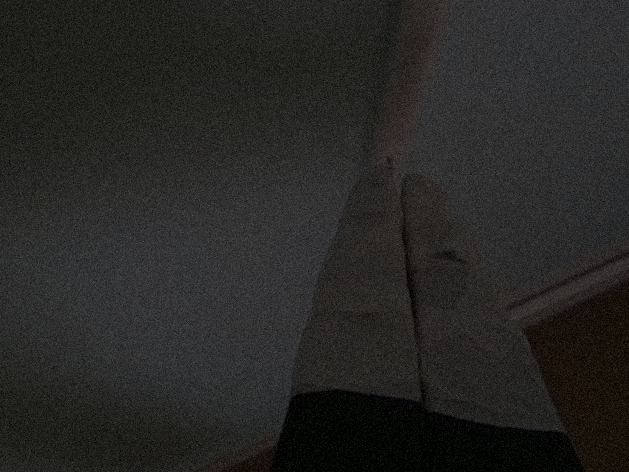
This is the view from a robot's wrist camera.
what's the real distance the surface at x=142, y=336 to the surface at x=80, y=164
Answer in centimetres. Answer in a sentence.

The distance from the surface at x=142, y=336 to the surface at x=80, y=164 is 16.7 centimeters.

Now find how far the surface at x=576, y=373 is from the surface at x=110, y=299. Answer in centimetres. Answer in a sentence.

The distance from the surface at x=110, y=299 to the surface at x=576, y=373 is 90.6 centimeters.

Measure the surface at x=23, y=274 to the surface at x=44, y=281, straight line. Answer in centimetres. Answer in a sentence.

Taking depth into account, the surface at x=23, y=274 and the surface at x=44, y=281 are 1.1 centimeters apart.

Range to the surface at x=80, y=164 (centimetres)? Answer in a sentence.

Seen from the camera, the surface at x=80, y=164 lies at a depth of 19.4 centimeters.

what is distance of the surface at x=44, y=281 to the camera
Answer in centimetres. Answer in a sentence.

The range from the camera to the surface at x=44, y=281 is 24.3 centimeters.

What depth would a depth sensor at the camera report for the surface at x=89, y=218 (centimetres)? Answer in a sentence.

As far as I can tell, the surface at x=89, y=218 is 22.0 centimeters from the camera.

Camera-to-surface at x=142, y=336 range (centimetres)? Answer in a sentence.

Seen from the camera, the surface at x=142, y=336 lies at a depth of 34.0 centimeters.

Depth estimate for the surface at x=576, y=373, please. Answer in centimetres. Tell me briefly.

The camera depth at the surface at x=576, y=373 is 99.0 centimeters.

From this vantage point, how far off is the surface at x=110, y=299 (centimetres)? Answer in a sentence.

Along the camera's viewing axis, the surface at x=110, y=299 is 28.3 centimeters out.

